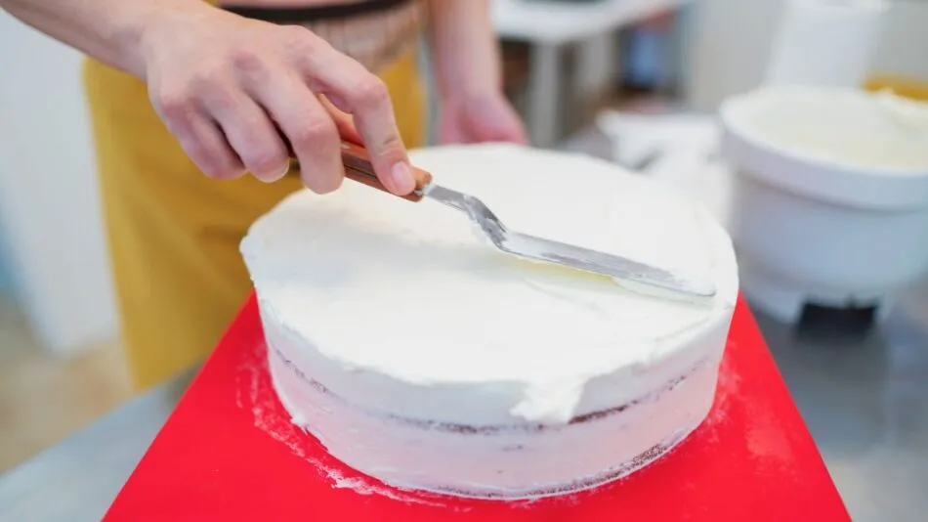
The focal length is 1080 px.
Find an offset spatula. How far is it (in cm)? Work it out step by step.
Location: (527, 241)
Edge pixels: (342, 159), (714, 294)
Size in the image = sqrt((714 - 342)**2 + (294 - 159)**2) = 396 px
Actual size ~ 20.1 cm
Depth = focal length * actual size / size in the image = 1080 * 20.1 / 396 = 54.8 cm
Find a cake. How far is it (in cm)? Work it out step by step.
Location: (491, 324)
Edge pixels: (261, 316), (726, 331)
Size in the image = sqrt((726 - 261)**2 + (331 - 316)**2) = 465 px
Actual size ~ 22.8 cm
Depth = focal length * actual size / size in the image = 1080 * 22.8 / 465 = 53.0 cm
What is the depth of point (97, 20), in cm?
55.7
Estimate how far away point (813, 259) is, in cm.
68.4
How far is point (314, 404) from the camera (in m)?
0.541
